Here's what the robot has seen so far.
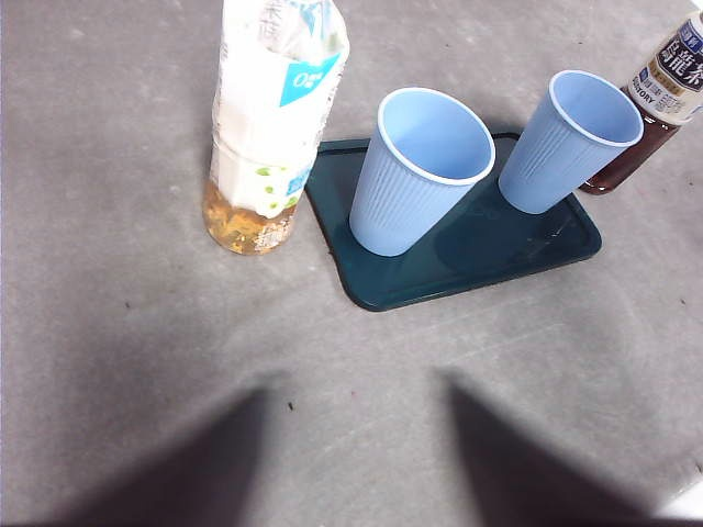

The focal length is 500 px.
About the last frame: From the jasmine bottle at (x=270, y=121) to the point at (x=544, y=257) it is 29.3 centimeters.
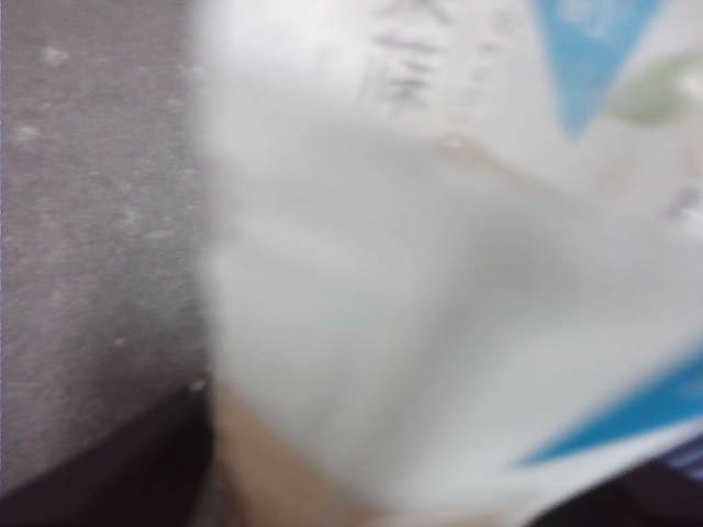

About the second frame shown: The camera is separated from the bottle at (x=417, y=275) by 17.6 centimeters.
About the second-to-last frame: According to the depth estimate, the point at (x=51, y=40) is 41.3 centimeters from the camera.
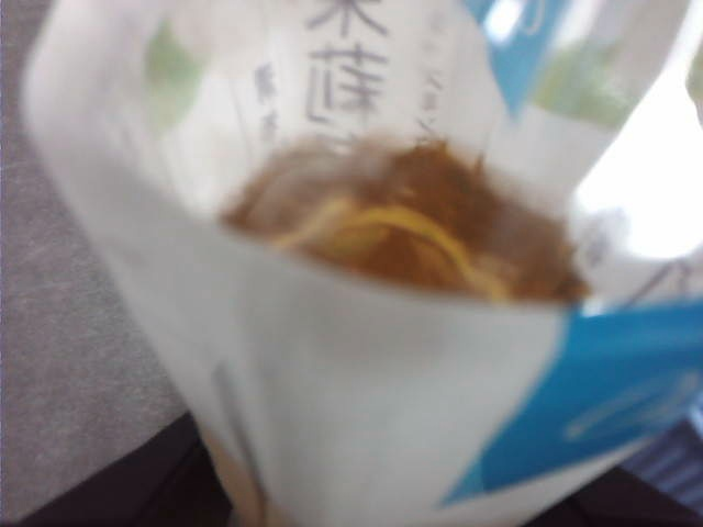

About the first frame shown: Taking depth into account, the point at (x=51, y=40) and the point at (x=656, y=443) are 58.4 centimeters apart.
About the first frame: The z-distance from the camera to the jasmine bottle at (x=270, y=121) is 25.7 centimeters.
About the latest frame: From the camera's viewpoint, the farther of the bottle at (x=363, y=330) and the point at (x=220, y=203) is the point at (x=220, y=203).
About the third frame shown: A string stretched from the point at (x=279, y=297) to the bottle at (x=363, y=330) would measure 4.2 centimeters.
